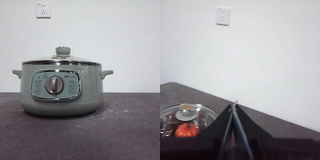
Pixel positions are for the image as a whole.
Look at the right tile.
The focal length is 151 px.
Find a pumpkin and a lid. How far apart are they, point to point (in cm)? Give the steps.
Pumpkin: pixel (187, 130), depth ≈ 53.1 cm
Lid: pixel (183, 120), depth ≈ 48.4 cm
Offset across the image ≈ 4.8 cm
Depth offset = 53.1 - 48.4 = 4.7 cm
Distance = √(offset across the image² + depth offset²) = √(4.8² + 4.7²) = 6.7 cm
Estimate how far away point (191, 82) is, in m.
1.100
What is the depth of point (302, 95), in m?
0.779
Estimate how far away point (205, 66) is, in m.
1.010
